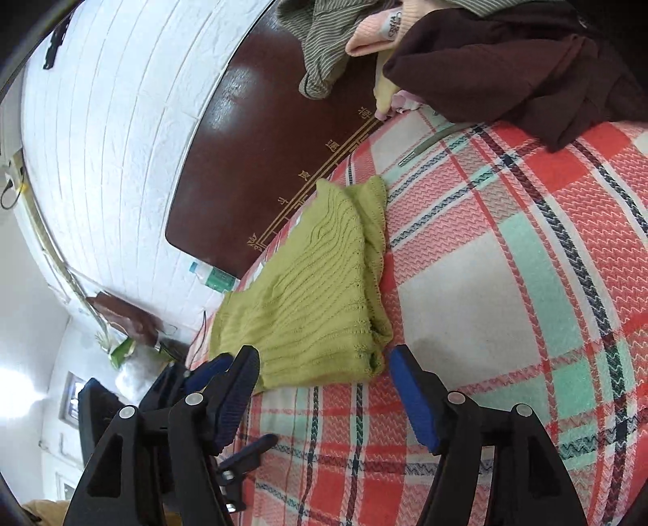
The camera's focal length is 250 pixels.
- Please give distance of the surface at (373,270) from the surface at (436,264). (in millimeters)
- ~50 mm
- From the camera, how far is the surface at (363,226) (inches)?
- 7.8 in or so.
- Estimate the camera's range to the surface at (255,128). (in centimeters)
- Around 33.0 cm.
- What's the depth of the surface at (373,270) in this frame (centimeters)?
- 18.1 cm.
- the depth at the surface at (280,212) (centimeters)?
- 47.5 cm.
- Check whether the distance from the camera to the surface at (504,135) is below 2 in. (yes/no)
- no
